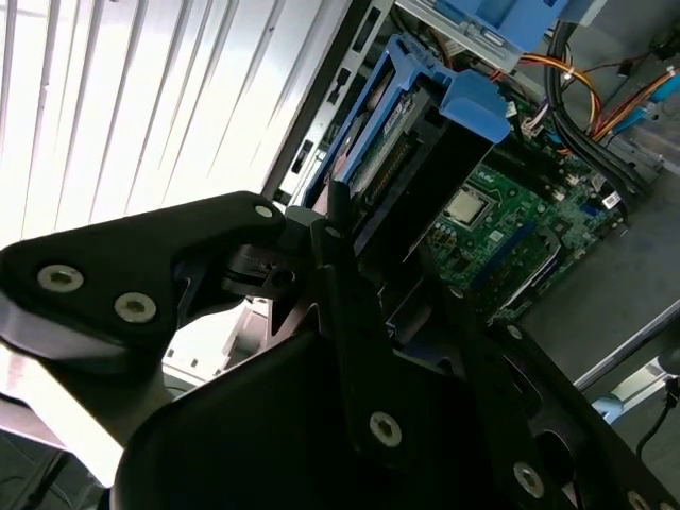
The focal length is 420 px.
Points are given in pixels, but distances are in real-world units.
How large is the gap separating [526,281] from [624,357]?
0.11 m

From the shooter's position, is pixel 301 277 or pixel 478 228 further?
pixel 478 228

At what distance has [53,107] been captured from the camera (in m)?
0.47

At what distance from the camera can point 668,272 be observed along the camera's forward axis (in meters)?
0.38

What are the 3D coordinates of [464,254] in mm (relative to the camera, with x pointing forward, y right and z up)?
(498, 149, -2)

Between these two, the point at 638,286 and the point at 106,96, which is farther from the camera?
the point at 106,96

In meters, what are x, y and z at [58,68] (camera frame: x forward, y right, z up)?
(0.442, -0.298, 0.196)

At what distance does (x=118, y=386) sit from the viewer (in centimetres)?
6.9

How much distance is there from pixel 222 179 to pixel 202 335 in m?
0.26

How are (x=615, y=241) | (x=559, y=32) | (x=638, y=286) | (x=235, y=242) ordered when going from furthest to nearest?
(x=615, y=241)
(x=638, y=286)
(x=559, y=32)
(x=235, y=242)

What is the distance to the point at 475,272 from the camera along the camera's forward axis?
1.679 feet

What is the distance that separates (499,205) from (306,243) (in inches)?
15.55

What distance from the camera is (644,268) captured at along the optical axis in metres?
0.41

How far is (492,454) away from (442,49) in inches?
13.74

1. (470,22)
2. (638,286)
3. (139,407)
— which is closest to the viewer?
(139,407)

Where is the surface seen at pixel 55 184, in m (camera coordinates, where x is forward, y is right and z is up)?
(0.516, -0.351, 0.085)

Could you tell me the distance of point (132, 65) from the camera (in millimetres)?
436

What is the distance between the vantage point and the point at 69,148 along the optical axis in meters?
0.49

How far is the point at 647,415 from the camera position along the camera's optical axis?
24.95 inches

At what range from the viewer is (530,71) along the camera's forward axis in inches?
15.61

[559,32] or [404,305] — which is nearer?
[404,305]

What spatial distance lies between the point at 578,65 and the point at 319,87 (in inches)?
11.20

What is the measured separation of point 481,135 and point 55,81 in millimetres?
505
